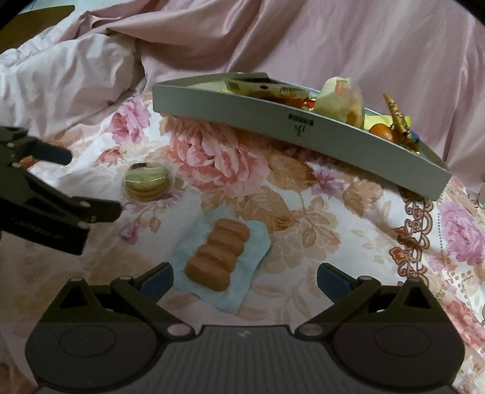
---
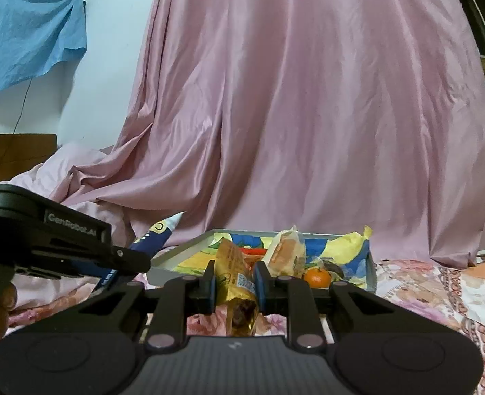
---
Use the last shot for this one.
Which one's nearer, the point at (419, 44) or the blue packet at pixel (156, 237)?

The blue packet at pixel (156, 237).

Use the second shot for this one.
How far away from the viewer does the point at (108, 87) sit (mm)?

1025 millimeters.

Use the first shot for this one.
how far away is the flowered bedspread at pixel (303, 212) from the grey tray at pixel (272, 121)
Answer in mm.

96 millimeters.

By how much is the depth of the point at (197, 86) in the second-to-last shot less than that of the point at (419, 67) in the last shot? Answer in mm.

209 millimeters.

